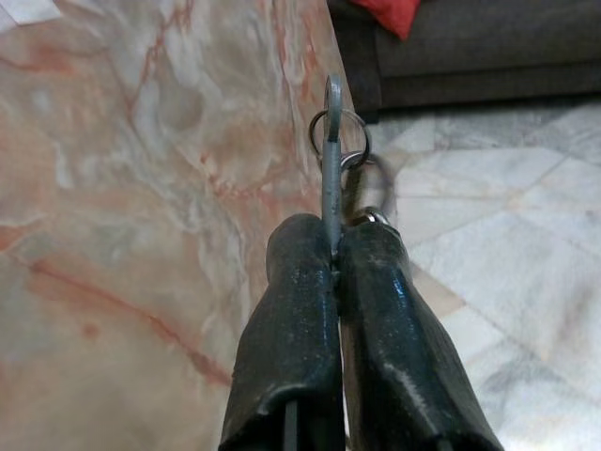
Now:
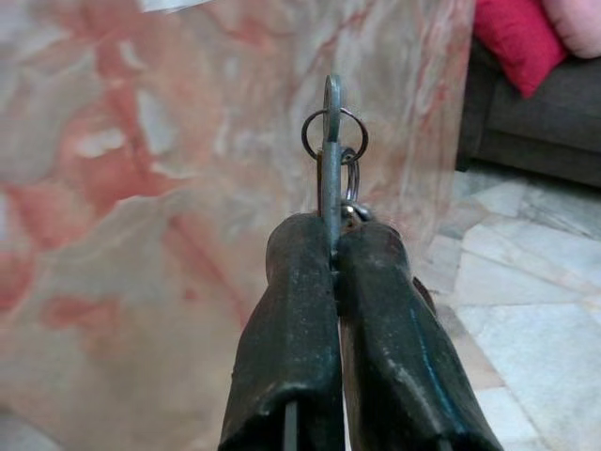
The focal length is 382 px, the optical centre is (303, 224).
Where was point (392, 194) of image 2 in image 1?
[293, 169]
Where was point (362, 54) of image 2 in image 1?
[201, 47]
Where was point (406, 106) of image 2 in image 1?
[275, 82]
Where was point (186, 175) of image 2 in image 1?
[33, 218]
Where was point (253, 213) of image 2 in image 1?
[133, 232]
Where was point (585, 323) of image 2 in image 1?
[516, 224]
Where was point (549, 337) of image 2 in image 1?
[491, 247]
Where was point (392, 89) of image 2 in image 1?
[253, 70]
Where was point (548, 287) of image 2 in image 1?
[478, 203]
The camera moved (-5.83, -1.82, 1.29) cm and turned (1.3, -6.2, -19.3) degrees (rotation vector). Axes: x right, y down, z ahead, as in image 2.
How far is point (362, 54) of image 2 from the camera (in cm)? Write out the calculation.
Same point in image 1: (201, 47)
Lens distortion: small
With the camera's turn undone = (201, 47) rotated by (-1.3, 6.2, 19.3) degrees = (305, 43)
Disparity in x = 305 - 362 = -57 px
Pixels from centre = 305 - 303 = 2 px
Depth = (focal length * move right - pixels from centre * move ahead) / disparity = (382 * (-5.83) - 2 * 1.29) / (-57) = (-2227.06 - 2.58) / (-57) = -2229.64 / (-57) = 39.1 cm
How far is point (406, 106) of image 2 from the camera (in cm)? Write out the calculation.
Same point in image 1: (275, 82)
Lens distortion: small
With the camera's turn undone = (275, 82) rotated by (-1.3, 6.2, 19.3) degrees = (363, 97)
Disparity in x = 363 - 406 = -43 px
Pixels from centre = 363 - 303 = 60 px
Depth = (focal length * move right - pixels from centre * move ahead) / disparity = (382 * (-5.83) - 60 * 1.29) / (-43) = (-2227.06 - 77.4) / (-43) = -2304.46 / (-43) = 53.6 cm
